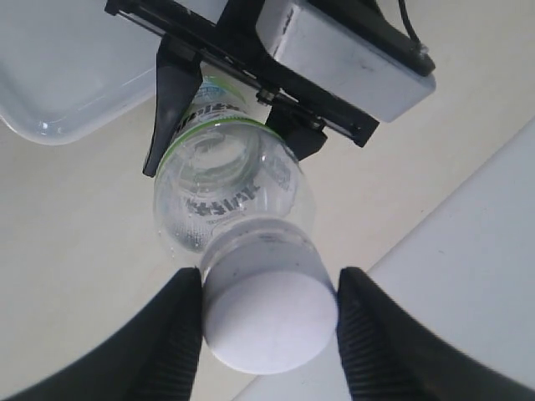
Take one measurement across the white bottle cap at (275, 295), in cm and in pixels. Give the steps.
Actual size ≈ 3.3 cm
Edge pixels: (204, 298), (334, 294)
Apparent size = √((334 − 204)² + (298 − 294)²) = 130 px
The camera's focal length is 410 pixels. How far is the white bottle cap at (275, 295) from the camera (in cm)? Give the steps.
Distance from the camera = focal length × actual size / apparent size = 410 × 3.3 / 130 = 10.4 cm
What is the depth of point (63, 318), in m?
0.359
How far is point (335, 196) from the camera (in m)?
0.436
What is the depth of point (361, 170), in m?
0.435
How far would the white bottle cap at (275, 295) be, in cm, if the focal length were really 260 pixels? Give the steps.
Distance from the camera = focal length × actual size / apparent size = 260 × 3.3 / 130 = 6.6 cm
